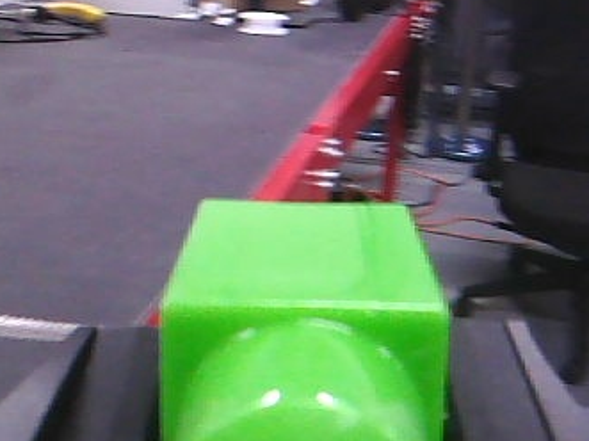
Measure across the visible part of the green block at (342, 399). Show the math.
True size ≈ 3.1 cm
Opposite edges: (159, 397), (447, 401)
Size in pixels = sqrt((447 - 159)^2 + (401 - 397)^2) = 288 px
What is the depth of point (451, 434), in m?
0.094
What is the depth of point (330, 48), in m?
1.961
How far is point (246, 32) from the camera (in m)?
2.131
